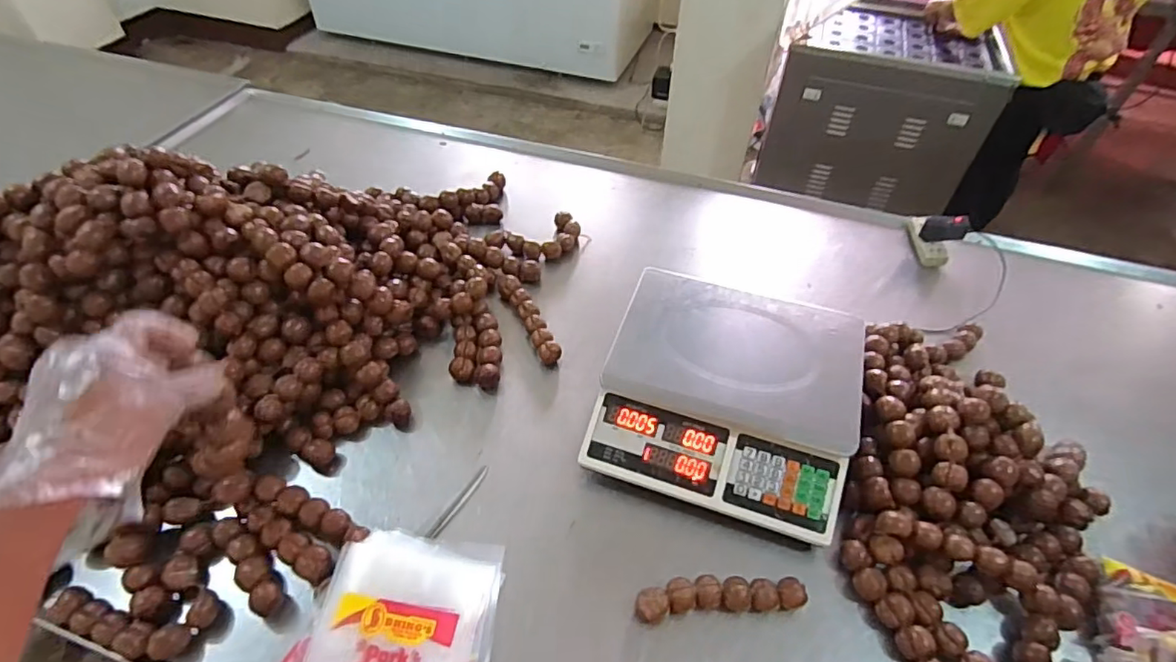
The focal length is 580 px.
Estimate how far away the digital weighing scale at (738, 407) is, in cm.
78.8
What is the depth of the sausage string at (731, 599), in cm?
65.7
